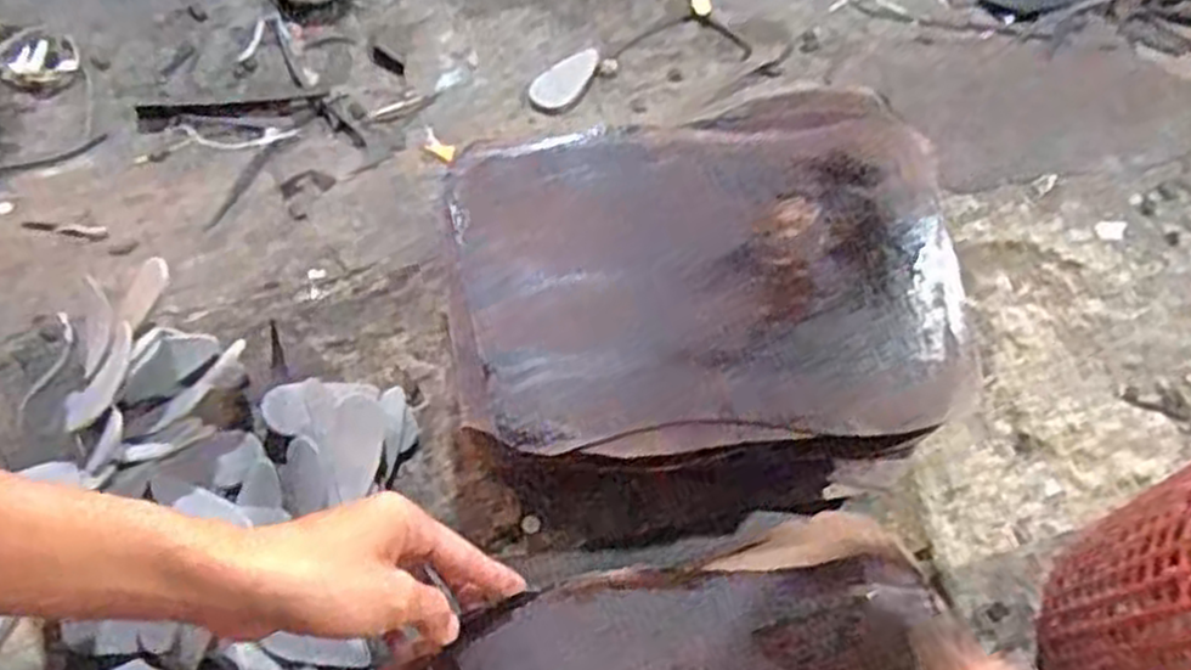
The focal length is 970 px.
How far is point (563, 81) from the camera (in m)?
0.76
